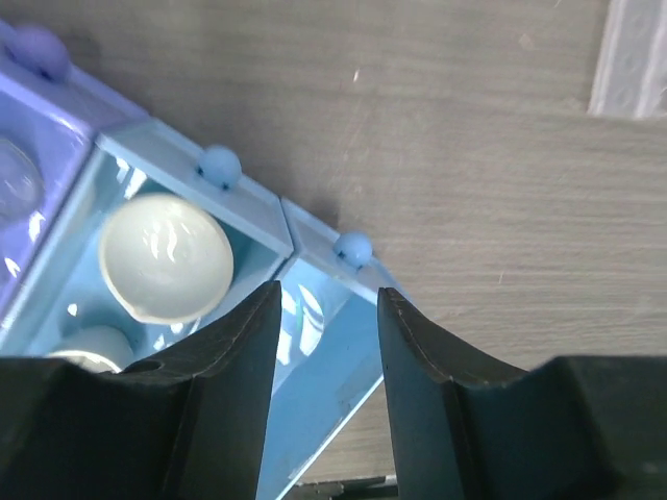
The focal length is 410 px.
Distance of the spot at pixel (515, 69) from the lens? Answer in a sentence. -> That's 0.223 m.
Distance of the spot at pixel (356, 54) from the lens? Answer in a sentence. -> That's 0.206 m.
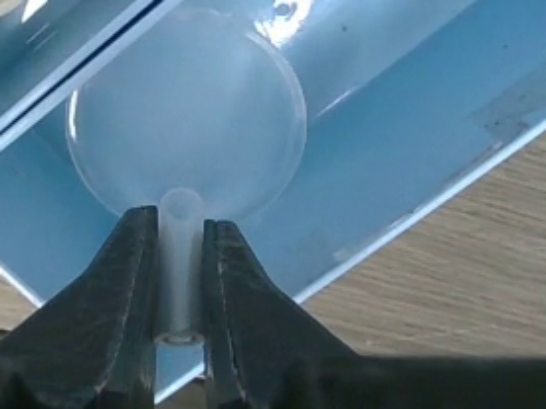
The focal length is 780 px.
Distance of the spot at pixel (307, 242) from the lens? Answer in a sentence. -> That's 0.190 m.
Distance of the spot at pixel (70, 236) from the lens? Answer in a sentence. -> That's 0.194 m.
